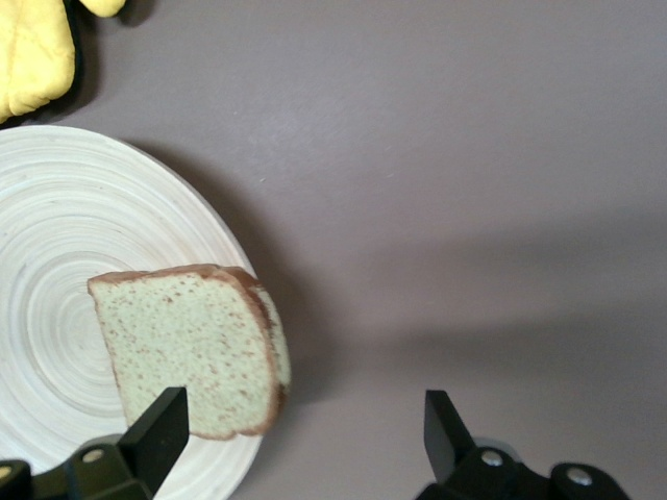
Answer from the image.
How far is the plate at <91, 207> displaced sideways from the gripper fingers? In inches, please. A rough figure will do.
Left 6 in.
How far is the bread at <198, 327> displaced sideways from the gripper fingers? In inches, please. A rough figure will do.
Left 3 in.
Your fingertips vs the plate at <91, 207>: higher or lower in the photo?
Lower.
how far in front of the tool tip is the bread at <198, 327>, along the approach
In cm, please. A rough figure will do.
~8 cm.
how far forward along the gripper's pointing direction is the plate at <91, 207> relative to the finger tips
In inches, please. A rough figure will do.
~5 in.
